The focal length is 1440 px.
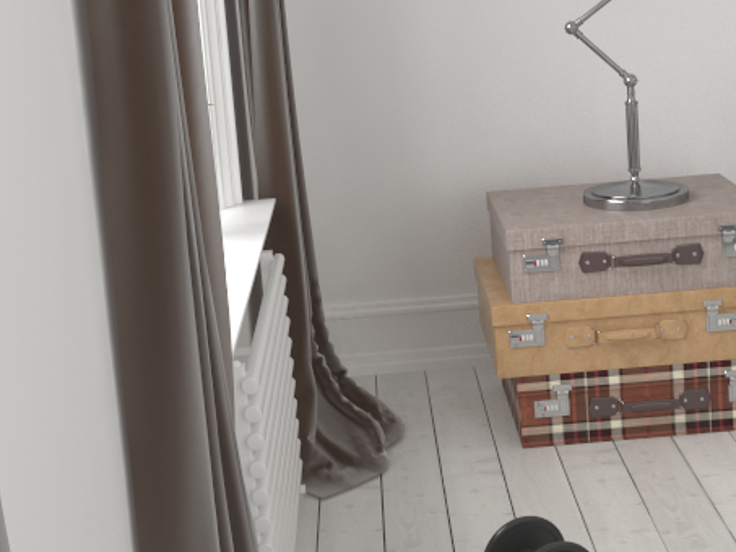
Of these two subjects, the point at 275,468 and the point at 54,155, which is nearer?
the point at 54,155

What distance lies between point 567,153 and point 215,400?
2355mm

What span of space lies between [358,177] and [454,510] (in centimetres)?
120

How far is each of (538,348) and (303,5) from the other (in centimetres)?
121

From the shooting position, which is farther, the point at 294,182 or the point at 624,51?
the point at 624,51

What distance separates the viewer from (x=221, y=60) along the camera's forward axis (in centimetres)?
329

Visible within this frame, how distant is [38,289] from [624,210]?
2.39 meters

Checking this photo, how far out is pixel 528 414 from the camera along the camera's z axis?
356 centimetres

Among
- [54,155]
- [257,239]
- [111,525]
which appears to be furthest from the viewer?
[257,239]

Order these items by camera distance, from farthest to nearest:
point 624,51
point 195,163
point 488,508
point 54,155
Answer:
point 624,51, point 488,508, point 195,163, point 54,155

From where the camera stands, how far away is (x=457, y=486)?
339 centimetres

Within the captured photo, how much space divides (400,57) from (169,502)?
97.5 inches

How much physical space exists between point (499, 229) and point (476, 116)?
23.6 inches

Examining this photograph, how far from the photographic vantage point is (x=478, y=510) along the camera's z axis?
325 centimetres

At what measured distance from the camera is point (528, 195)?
12.6ft

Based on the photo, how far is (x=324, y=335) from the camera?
3694 millimetres

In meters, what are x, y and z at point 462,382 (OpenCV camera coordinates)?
(0.27, 0.30, 4.11)

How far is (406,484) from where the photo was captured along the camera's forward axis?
3.43 meters

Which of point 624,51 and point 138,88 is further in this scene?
point 624,51

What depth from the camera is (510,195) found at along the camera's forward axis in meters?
3.85

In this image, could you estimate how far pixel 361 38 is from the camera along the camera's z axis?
403 centimetres

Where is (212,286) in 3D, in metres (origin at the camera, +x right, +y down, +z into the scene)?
(-0.21, 0.01, 1.98)

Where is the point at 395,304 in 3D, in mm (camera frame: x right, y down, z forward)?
(81, 81, 4213)
